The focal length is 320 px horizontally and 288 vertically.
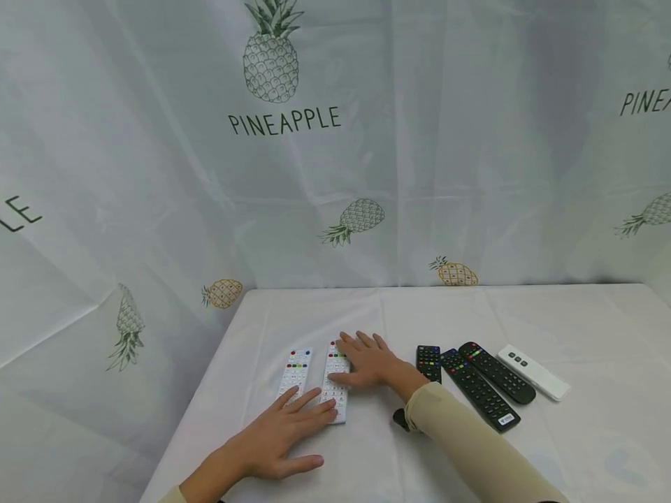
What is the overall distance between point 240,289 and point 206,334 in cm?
14.8

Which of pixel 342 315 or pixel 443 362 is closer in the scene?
pixel 443 362

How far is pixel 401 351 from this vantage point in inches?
25.05

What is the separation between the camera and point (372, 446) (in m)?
0.515

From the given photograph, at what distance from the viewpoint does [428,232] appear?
66.9cm

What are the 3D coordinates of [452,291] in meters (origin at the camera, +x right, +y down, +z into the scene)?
(0.288, 0.110, 0.758)

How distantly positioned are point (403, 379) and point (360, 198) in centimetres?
37.4

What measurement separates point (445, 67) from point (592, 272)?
24.43 inches

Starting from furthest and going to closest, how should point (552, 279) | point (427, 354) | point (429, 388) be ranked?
point (552, 279) → point (427, 354) → point (429, 388)

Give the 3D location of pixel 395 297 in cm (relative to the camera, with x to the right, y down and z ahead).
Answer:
(14.8, 12.6, 77.3)

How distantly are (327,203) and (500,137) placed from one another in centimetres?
33.4

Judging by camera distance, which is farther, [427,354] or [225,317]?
[225,317]

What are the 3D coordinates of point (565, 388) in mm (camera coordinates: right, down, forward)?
(401, 267, 518)

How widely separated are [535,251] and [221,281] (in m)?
0.740

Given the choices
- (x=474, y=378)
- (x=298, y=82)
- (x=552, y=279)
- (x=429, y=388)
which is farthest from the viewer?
(x=552, y=279)

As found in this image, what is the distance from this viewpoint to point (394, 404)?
56.1 cm

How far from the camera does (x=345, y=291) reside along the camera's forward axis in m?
0.829

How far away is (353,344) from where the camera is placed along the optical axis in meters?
0.644

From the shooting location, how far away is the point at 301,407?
0.520 meters

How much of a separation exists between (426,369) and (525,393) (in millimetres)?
171

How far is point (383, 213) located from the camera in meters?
0.655

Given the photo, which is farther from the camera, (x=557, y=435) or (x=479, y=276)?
(x=479, y=276)

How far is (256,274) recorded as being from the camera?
0.830 metres
